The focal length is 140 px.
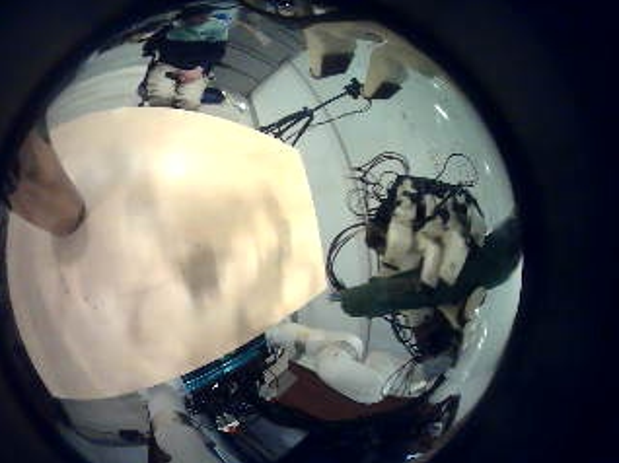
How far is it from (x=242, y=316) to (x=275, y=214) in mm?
374

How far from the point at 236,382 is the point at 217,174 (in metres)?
0.735

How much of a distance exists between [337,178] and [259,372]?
1336 millimetres

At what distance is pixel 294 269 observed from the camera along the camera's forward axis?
58.7 centimetres

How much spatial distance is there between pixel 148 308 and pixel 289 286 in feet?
1.525

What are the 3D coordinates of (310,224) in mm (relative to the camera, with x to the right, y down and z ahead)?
(6, -35, 769)

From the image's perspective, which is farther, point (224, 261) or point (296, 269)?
point (296, 269)

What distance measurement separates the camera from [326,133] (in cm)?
116.8

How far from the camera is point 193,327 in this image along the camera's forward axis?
0.686 ft

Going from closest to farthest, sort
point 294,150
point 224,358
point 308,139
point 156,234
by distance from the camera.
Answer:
point 156,234, point 224,358, point 294,150, point 308,139

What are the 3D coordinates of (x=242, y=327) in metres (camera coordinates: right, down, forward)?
(-0.174, 0.275, 0.323)

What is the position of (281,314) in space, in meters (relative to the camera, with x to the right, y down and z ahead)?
(-0.087, 0.300, 0.472)

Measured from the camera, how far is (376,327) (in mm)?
1086

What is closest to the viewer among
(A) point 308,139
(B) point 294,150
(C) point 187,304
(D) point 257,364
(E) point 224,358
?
(C) point 187,304

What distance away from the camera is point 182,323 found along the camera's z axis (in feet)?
0.620

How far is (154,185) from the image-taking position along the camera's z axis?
0.199 metres

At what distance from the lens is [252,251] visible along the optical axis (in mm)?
412

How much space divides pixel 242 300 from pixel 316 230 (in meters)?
0.553

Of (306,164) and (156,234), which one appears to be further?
(306,164)

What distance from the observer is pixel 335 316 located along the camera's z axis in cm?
127.8

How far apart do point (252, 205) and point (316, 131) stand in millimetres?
1132

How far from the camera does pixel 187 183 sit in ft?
0.897

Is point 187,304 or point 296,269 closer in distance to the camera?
point 187,304
